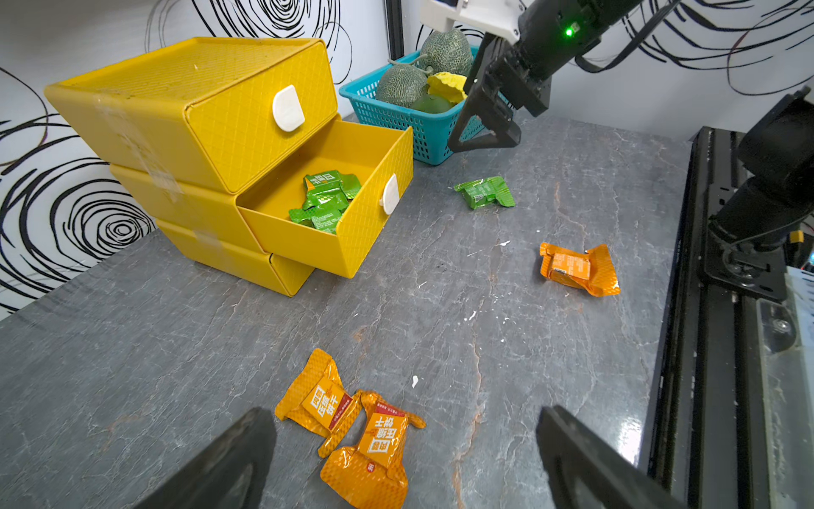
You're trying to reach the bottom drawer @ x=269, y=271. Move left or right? left
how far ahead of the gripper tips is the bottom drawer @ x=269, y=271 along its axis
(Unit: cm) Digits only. 22.9
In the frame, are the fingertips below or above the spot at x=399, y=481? above
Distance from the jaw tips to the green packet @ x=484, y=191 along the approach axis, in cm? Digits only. 39.1
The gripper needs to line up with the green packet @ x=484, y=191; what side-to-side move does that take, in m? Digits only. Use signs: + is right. +0.130
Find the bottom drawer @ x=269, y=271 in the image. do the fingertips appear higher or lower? lower
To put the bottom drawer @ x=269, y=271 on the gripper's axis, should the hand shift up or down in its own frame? down
